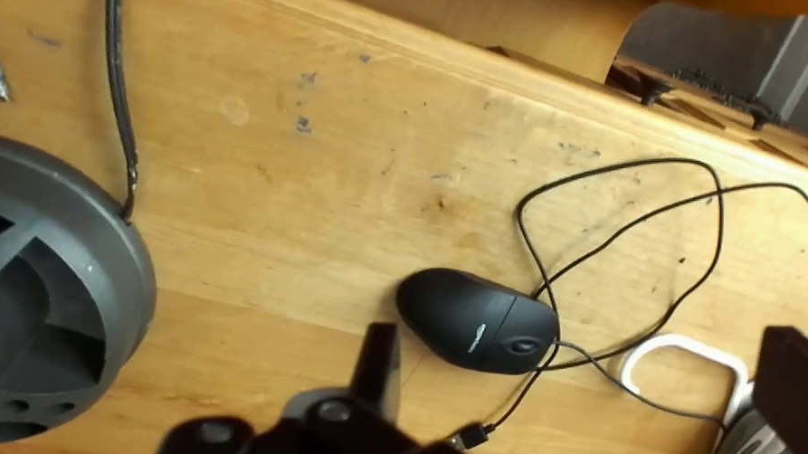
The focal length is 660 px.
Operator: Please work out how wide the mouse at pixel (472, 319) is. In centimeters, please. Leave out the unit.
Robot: 5.9
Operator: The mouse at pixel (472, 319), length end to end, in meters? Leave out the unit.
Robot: 0.105
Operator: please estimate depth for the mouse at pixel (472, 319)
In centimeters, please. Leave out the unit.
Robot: 40.7
